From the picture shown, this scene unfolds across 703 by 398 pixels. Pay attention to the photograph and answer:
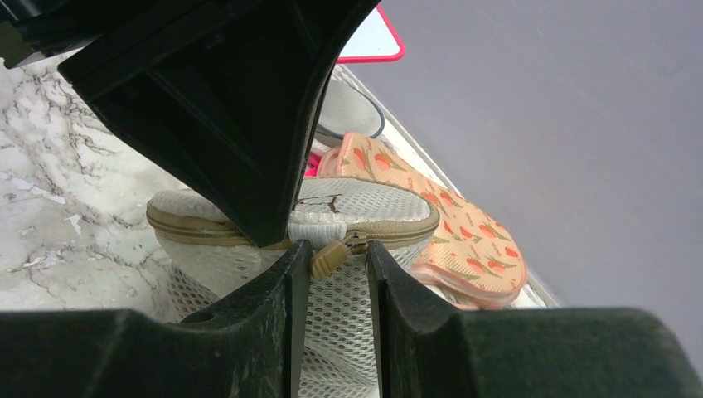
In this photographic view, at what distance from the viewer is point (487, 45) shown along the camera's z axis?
597 millimetres

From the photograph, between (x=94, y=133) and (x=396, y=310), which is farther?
(x=94, y=133)

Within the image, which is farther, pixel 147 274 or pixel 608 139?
pixel 608 139

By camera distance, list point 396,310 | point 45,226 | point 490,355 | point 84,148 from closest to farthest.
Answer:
point 490,355 → point 396,310 → point 45,226 → point 84,148

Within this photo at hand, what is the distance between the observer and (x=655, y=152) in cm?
47.1

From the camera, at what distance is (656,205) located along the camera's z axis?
0.477 metres

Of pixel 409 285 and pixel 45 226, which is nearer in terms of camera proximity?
pixel 409 285

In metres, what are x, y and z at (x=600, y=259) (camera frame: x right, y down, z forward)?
(0.365, 0.087, 0.527)

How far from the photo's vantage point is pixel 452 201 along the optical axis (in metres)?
0.518

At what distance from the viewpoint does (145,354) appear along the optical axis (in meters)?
0.035

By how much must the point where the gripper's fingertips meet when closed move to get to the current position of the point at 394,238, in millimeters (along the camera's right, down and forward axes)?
(24, -2, 7)

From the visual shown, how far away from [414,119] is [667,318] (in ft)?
1.630

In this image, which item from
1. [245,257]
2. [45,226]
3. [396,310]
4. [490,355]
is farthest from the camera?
[45,226]

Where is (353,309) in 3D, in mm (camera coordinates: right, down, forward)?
(0, 47, 157)

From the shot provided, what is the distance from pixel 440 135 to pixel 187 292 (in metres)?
0.567

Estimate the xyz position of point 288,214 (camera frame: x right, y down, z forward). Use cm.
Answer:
(-2.5, 0.5, 13.6)

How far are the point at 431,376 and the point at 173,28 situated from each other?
8.8 cm

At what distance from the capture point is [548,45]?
0.537 m

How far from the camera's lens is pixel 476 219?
53.2cm

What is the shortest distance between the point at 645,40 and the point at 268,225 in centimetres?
57.0

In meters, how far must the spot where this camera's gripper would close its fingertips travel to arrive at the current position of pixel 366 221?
0.016

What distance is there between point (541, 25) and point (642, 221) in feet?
1.049

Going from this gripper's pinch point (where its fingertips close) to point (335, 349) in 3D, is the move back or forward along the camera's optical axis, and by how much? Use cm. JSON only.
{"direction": "forward", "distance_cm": 1.8}

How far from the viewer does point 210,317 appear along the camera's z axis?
0.071 m

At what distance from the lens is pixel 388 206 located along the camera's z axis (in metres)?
0.187

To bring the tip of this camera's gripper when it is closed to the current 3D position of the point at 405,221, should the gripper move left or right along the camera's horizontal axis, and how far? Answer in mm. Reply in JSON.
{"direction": "right", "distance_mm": 31}

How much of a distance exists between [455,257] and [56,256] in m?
0.377
